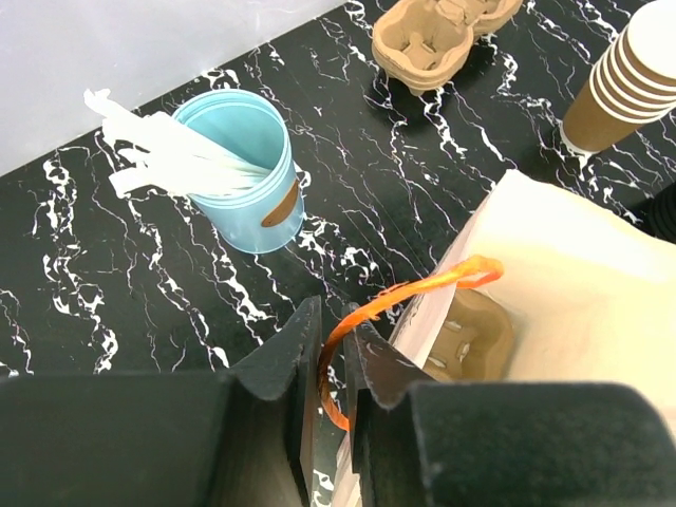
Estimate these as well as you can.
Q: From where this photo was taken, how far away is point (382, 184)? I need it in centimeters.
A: 50.1 cm
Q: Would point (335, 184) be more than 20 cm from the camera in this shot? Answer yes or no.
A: yes
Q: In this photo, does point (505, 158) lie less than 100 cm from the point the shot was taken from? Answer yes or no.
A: yes
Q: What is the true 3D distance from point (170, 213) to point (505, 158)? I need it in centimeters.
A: 41.5 cm
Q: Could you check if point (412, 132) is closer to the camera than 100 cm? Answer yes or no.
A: yes
